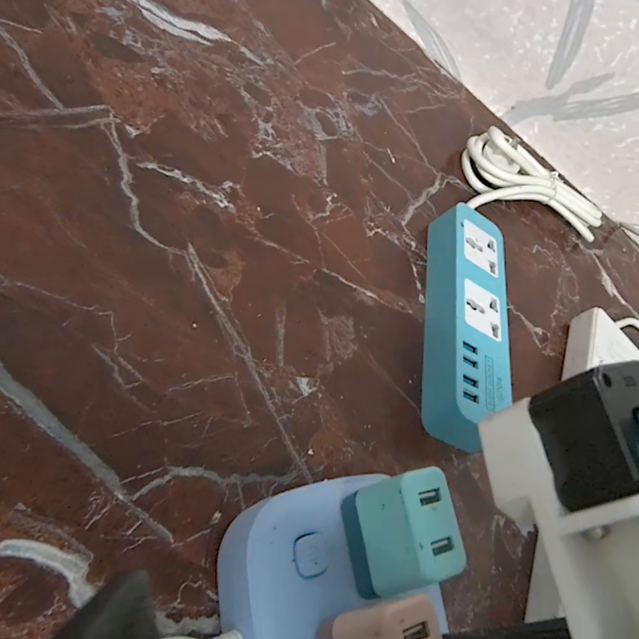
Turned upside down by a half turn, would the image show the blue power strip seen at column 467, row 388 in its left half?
yes
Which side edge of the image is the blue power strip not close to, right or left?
left
